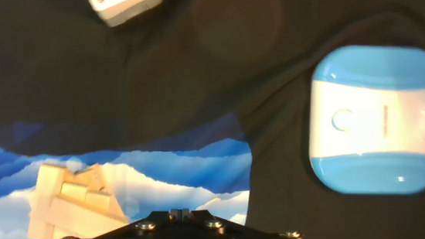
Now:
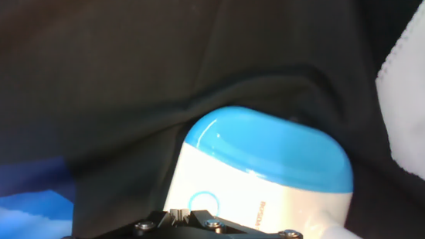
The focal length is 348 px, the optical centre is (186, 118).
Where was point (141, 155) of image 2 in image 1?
[283, 99]
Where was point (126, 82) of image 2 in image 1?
[260, 50]
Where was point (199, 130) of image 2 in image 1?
[324, 69]
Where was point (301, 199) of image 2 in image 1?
[414, 100]
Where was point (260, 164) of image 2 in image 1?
[376, 82]
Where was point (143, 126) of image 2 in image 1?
[280, 78]
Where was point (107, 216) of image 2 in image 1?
[270, 147]
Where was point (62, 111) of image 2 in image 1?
[222, 81]
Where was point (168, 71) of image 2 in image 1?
[288, 34]
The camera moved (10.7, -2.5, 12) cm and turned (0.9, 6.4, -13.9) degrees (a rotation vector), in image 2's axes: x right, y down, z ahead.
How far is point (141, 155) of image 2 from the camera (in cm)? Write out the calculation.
Match in image 1: (283, 99)
Lens distortion: small
With the camera's turn undone = (283, 99) rotated by (-0.9, -6.4, 13.9) degrees = (244, 123)
Shift in x = 244 − 141 = 103 px
Pixels from centre = 244 − 186 = 58 px
Depth = (focal length × move right − pixels from centre × move ahead) ÷ shift = (348 × 10.7 − 58 × 12) ÷ 103 = (3723.6 − 696) ÷ 103 = 3027.6 ÷ 103 = 29.4 cm
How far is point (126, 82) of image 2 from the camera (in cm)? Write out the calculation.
Match in image 1: (260, 50)
Lens distortion: small
With the camera's turn undone = (260, 50) rotated by (-0.9, -6.4, 13.9) degrees = (233, 72)
Shift in x = 233 − 126 = 107 px
Pixels from centre = 233 − 186 = 47 px
Depth = (focal length × move right − pixels from centre × move ahead) ÷ shift = (348 × 10.7 − 47 × 12) ÷ 107 = (3723.6 − 564) ÷ 107 = 3159.6 ÷ 107 = 29.5 cm
